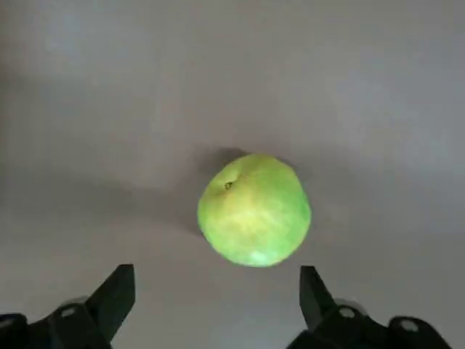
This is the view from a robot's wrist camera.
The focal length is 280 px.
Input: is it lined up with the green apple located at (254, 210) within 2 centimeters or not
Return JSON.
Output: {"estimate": false}
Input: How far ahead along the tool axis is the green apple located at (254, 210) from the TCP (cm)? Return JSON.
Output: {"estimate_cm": 3.2}
